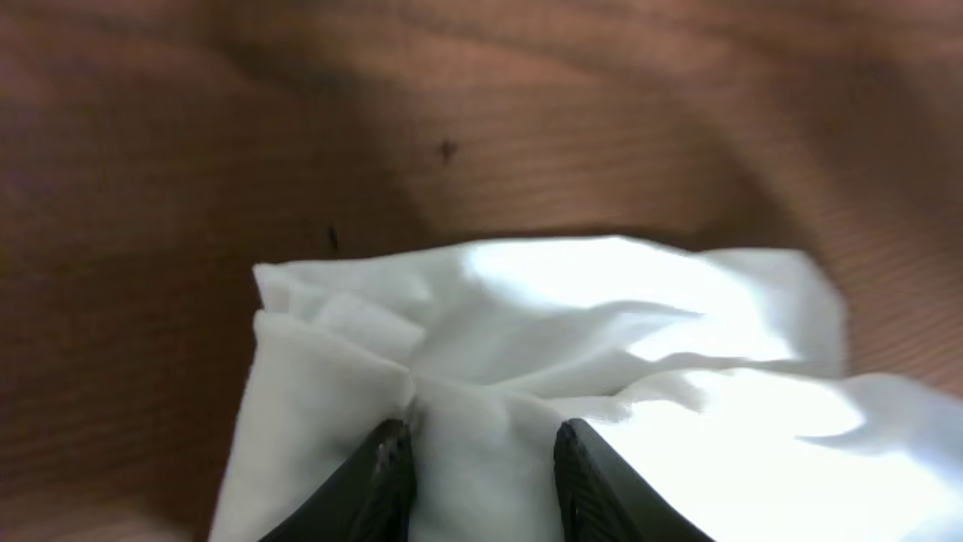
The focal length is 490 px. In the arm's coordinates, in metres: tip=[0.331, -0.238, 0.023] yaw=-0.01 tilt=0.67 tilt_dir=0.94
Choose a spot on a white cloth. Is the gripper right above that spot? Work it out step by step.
White cloth: pixel (492, 339)
Spot straight below the gripper: (460, 430)
Offset right in the image ≈ 0.014 m
Offset up in the image ≈ 0.019 m
Image right, in the arm's axes = (cos(yaw), sin(yaw)) = (cos(-0.01), sin(-0.01)) = (1.000, -0.010)
Image up, in the arm's axes = (-sin(yaw), cos(yaw)) = (0.010, 1.000)
Move = offset right × image right + offset up × image up = 0.014 × (1.000, -0.010) + 0.019 × (0.010, 1.000) = (0.014, 0.019) m
Goal = tip + move = (0.331, -0.238) + (0.014, 0.019) = (0.345, -0.219) m
Length of the move = √(0.014² + 0.019²) = 0.024 m
Lined up (within 0.02 m)? 0.024 ≥ 0.02, so no
